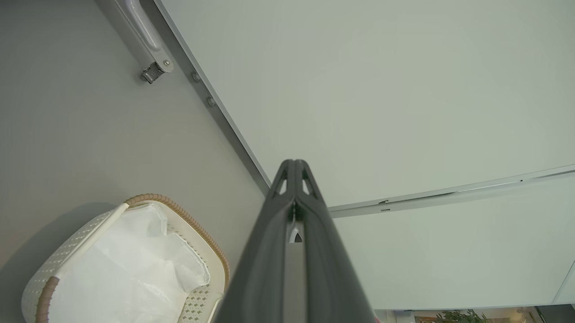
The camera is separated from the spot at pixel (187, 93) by 27.2 inches.
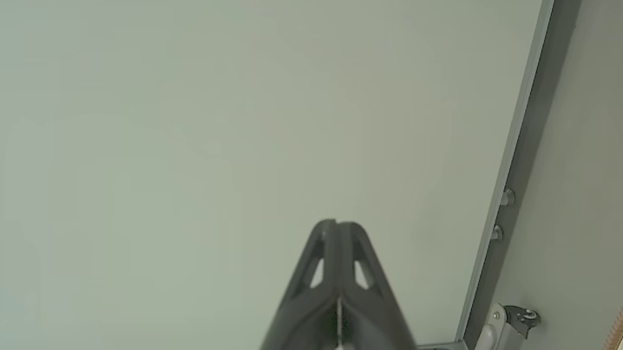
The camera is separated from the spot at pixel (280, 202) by 30.3 inches.
